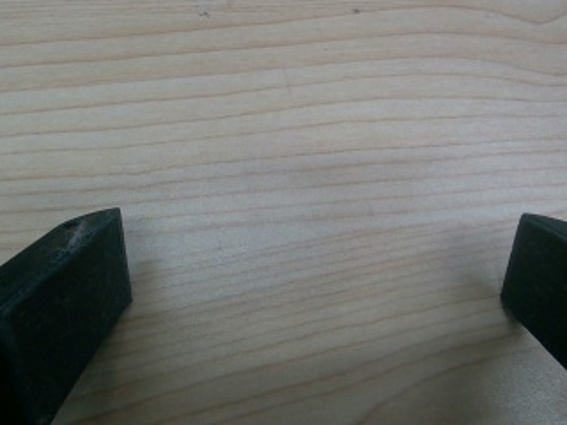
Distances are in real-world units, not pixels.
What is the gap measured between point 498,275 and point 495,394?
1.18 inches

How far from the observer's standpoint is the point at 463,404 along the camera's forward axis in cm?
9.1

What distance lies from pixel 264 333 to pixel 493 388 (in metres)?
0.057

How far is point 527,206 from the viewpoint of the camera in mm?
111

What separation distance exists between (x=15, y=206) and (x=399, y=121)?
118mm

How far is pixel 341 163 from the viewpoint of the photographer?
4.58 inches

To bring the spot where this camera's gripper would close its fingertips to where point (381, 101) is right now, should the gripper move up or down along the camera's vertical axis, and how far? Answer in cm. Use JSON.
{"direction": "up", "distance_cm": 4.4}

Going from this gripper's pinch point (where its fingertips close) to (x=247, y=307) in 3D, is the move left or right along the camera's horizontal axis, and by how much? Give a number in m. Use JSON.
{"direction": "left", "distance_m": 0.018}

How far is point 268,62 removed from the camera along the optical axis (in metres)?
0.132

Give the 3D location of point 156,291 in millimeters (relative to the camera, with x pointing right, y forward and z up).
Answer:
(-33, 100, -21)

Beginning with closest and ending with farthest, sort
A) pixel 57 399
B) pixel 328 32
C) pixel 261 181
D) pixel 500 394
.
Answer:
1. pixel 57 399
2. pixel 500 394
3. pixel 261 181
4. pixel 328 32

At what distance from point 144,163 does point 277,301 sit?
5.7 cm

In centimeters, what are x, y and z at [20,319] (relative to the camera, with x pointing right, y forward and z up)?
(-3.8, 5.5, -1.5)

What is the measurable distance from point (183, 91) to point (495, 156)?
0.331 ft

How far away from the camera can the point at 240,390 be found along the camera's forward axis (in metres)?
0.091

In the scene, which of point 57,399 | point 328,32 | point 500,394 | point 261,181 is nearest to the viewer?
point 57,399

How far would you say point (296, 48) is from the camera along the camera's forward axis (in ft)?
0.442

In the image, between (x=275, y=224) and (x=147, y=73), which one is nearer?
(x=275, y=224)

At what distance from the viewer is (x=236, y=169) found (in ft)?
0.378

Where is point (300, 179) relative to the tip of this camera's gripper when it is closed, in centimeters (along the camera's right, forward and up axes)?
(-0.4, 0.0, 1.7)

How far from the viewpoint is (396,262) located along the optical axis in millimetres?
104

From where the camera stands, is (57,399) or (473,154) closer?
(57,399)

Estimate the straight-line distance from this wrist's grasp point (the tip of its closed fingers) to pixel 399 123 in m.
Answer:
0.047

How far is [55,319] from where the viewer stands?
0.203 feet

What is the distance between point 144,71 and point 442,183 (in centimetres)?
10.3

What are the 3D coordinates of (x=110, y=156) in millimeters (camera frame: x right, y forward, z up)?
(-52, 116, 17)

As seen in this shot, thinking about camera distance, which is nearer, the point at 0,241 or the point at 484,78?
the point at 0,241
